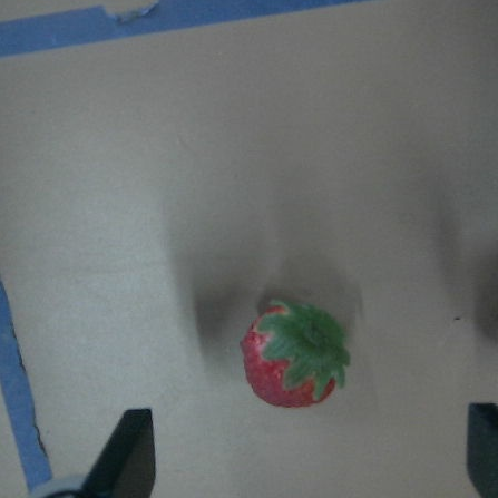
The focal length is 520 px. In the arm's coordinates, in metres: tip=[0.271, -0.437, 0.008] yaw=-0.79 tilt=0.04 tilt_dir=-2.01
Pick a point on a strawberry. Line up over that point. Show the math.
Strawberry: at (296, 358)
Going straight down, the gripper lands at: (302, 390)
Gap right in the picture ≈ -0.003 m
Gap up in the picture ≈ 0.023 m
Picture right, in the arm's axes = (cos(yaw), sin(yaw)) = (cos(-0.79), sin(-0.79)) = (0.704, -0.710)
Picture up, in the arm's axes = (-sin(yaw), cos(yaw)) = (0.710, 0.704)
Move = gap right × picture right + gap up × picture up = -0.003 × (0.704, -0.710) + 0.023 × (0.710, 0.704) = (0.014, 0.018) m
Goal = tip + move = (0.271, -0.437) + (0.014, 0.018) = (0.285, -0.419) m
Distance to move = √(0.014² + 0.018²) = 0.023 m
Lined up before moving (within 0.02 m)? 0.023 ≥ 0.02, so no
